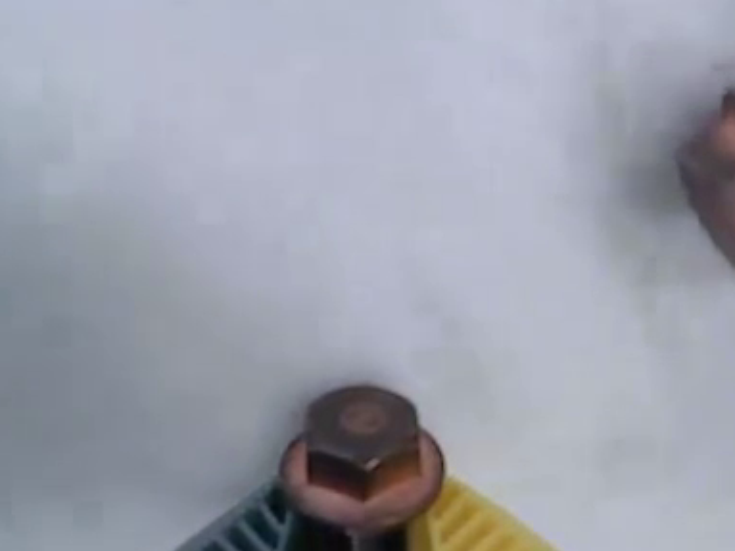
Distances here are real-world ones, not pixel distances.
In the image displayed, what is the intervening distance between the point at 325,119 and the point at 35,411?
0.186 ft

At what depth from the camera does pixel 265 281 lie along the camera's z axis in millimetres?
111

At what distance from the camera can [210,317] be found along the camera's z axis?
0.371ft

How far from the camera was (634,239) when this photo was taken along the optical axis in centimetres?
10.8

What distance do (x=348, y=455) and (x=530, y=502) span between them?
36 millimetres

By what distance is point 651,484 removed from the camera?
0.406 ft

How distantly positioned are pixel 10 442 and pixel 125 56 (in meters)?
0.06

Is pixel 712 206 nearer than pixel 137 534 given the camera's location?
Yes

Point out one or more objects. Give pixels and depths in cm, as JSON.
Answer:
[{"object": "copper bolt", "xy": [359, 550], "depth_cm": 11.1}]

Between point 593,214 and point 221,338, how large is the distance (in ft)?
0.17

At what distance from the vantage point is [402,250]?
109 millimetres

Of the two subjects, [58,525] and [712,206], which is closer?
[712,206]

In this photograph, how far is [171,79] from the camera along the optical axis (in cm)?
10.1

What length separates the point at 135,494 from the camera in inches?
4.91

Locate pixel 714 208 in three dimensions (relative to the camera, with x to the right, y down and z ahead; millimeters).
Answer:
(38, -7, 95)

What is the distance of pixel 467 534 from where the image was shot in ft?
0.35

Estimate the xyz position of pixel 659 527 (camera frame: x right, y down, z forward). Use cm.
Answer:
(4.4, 3.8, 12.7)
